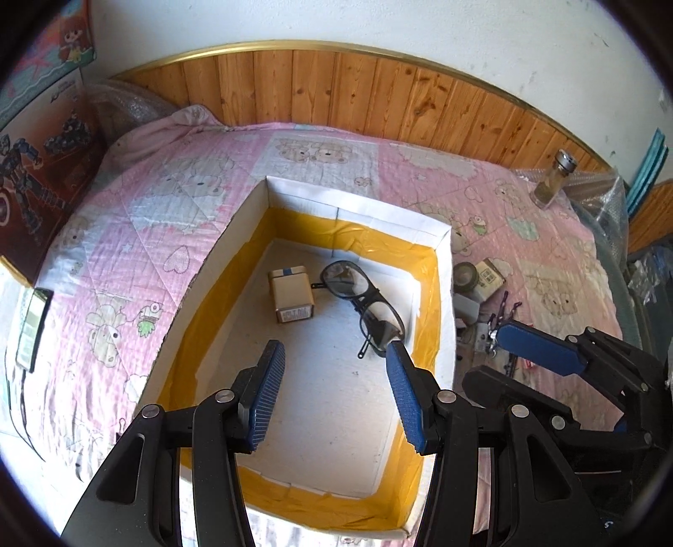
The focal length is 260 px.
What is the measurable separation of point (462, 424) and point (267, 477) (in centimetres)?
25.7

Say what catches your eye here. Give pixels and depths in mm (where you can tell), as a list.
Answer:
- container (446, 269): 252 mm
- glass jar (554, 180)
- small tan carton (293, 296): 286 mm
- pink cartoon quilt (139, 236): 361 mm

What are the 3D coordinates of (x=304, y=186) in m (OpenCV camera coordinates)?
(-0.032, -0.103, 0.275)

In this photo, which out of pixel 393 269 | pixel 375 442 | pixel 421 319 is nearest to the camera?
pixel 375 442

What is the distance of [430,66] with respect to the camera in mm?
403

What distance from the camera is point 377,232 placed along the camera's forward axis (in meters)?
0.303

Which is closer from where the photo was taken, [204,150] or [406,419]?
[406,419]

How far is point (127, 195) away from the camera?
40.5 cm

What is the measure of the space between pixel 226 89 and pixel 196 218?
0.361 meters

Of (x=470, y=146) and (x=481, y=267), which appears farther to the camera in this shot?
(x=470, y=146)

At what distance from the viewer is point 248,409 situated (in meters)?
0.071

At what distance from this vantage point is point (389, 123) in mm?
551

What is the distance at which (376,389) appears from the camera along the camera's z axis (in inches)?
11.14

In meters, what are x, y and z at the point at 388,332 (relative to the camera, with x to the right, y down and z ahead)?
(0.069, 0.066, 0.315)

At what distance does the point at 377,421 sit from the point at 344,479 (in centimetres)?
7.9

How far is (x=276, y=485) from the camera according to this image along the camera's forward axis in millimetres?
199

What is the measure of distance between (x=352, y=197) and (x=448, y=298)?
14.5 cm

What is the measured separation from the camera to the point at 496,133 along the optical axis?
0.518 meters
